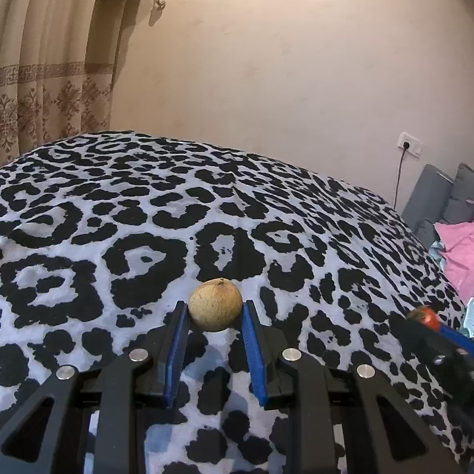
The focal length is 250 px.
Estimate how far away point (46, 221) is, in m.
0.195
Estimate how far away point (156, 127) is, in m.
1.057
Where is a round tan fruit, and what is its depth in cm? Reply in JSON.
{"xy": [216, 301], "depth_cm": 11.3}
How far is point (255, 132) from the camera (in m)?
1.033
